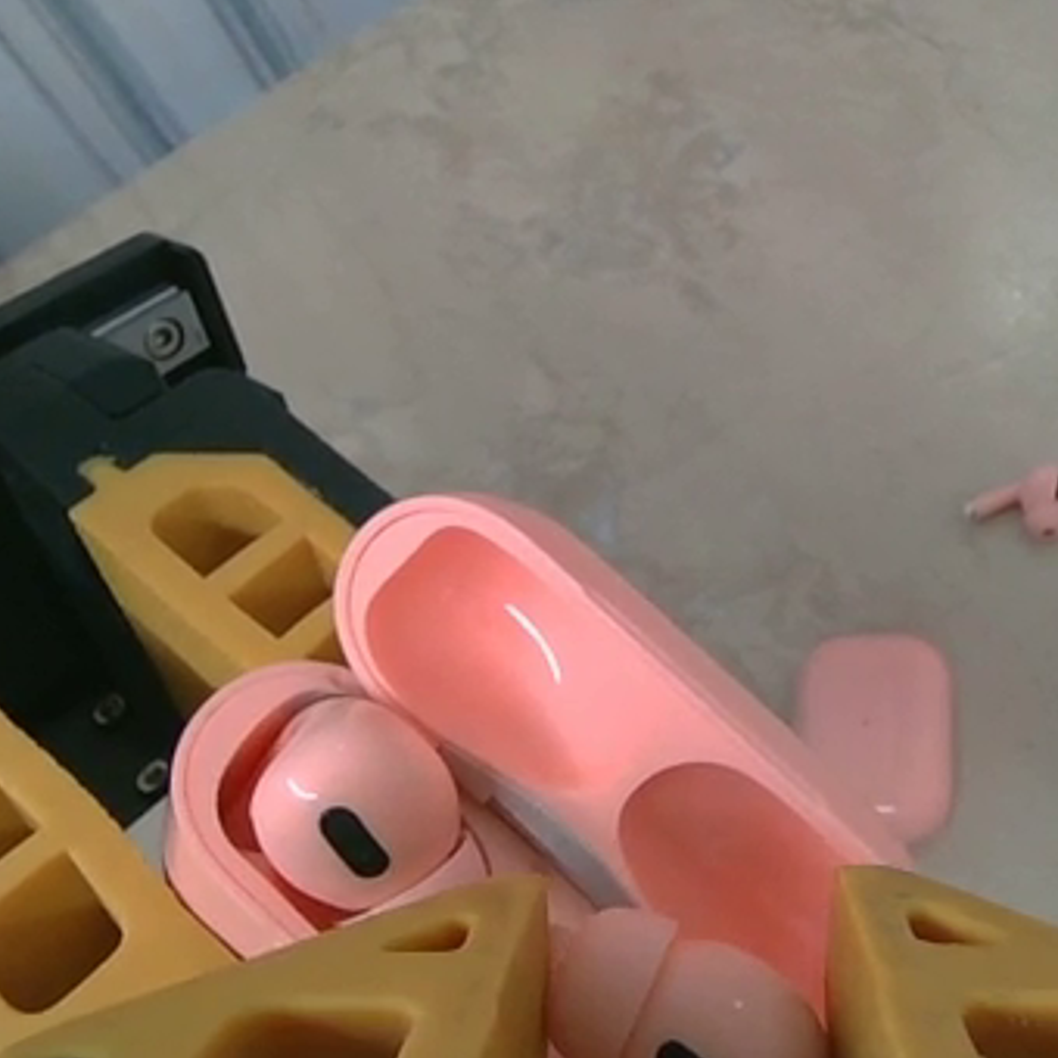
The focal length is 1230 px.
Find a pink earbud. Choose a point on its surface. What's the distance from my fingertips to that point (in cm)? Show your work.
Where the fingertips would meet: pixel (692, 926), depth ≈ 9.4 cm
Pink earbud: pixel (356, 810), depth ≈ 9.5 cm
Forward = object depth − fingertip depth = 9.5 − 9.4 = 0.1 cm
Right of the fingertips ≈ -2.6 cm
Down from the fingertips ≈ -0.8 cm
Total distance = √(forward² + right² + down²) = √(0.1² + (-2.6)² + (-0.8)²) = 2.7 cm
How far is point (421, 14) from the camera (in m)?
0.614
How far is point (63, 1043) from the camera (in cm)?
6.6
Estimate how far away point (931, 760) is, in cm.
33.4
